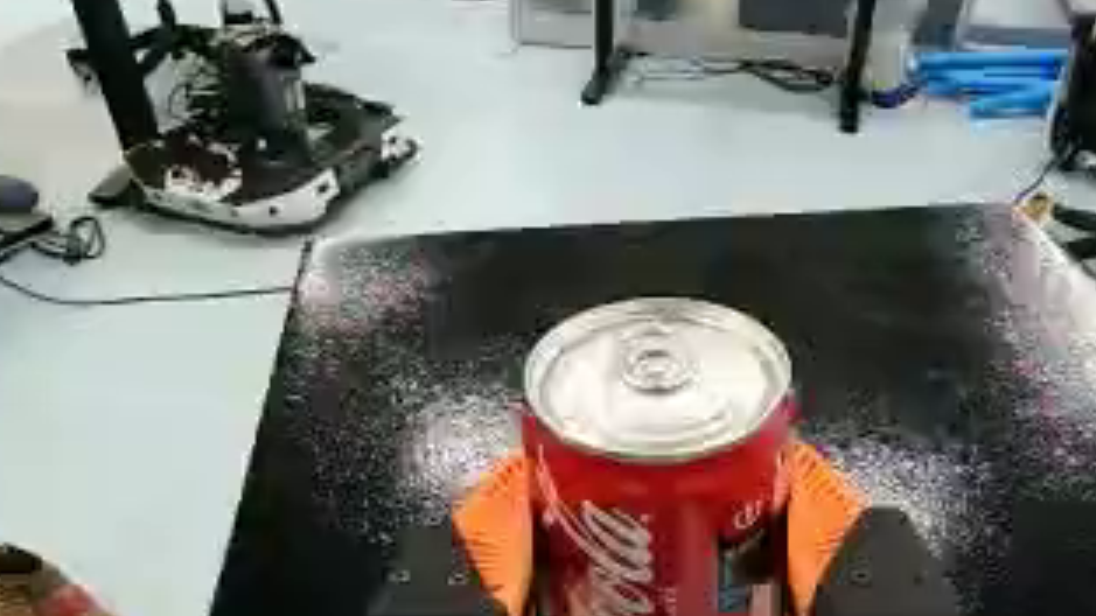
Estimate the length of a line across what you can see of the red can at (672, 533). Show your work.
Actual span ≈ 4.5 cm
Edges: (544, 533), (768, 533)
Span in pixels = 768 − 544 = 224 px
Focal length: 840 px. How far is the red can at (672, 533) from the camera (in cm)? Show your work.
Distance = focal length × actual span / span in pixels = 840 × 4.5 / 224 = 16.9 cm
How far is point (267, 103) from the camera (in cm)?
205.8
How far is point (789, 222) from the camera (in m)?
0.54
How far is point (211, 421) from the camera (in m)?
1.50
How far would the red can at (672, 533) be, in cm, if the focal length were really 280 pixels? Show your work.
Distance = focal length × actual span / span in pixels = 280 × 4.5 / 224 = 5.6 cm
